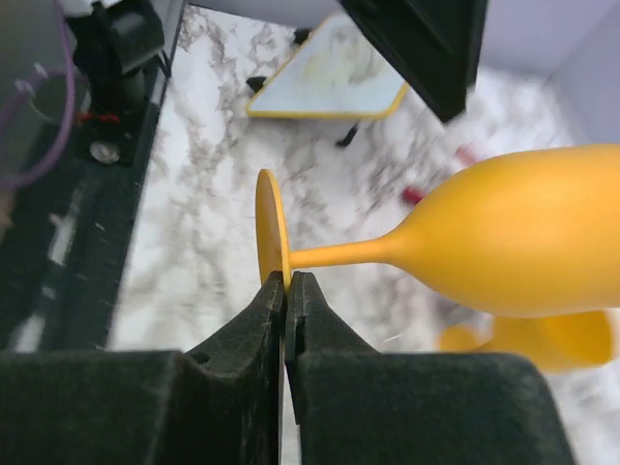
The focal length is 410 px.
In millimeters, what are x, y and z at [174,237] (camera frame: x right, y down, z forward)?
(-153, 6, 459)

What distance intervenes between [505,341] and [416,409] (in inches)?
14.94

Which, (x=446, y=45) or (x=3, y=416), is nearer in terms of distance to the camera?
(x=3, y=416)

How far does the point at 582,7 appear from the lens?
72.6 cm

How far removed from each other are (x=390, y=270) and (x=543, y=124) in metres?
0.480

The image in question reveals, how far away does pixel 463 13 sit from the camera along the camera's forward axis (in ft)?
0.605

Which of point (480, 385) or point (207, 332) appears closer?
point (480, 385)

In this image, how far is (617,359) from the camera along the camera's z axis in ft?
1.748

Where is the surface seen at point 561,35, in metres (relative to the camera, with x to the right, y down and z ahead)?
(0.485, -0.379, 0.773)

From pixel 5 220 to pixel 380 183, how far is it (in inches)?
17.64

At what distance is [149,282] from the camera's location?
429mm

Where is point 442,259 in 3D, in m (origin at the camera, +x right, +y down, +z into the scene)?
(0.053, 0.011, 0.162)

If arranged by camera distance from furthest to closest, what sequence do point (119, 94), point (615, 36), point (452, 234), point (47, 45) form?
point (615, 36) → point (47, 45) → point (119, 94) → point (452, 234)

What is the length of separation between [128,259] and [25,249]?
0.327ft

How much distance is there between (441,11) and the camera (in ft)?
0.610

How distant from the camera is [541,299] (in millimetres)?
161

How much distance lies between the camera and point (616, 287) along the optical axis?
159 millimetres

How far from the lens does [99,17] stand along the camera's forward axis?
1.264 ft

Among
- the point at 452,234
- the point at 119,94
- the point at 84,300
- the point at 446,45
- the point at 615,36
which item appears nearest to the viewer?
the point at 452,234

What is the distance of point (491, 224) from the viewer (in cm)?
15.5

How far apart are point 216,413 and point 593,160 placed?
0.181 metres

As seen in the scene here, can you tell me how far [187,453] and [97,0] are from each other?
464 millimetres

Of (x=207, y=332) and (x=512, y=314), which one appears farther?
(x=207, y=332)
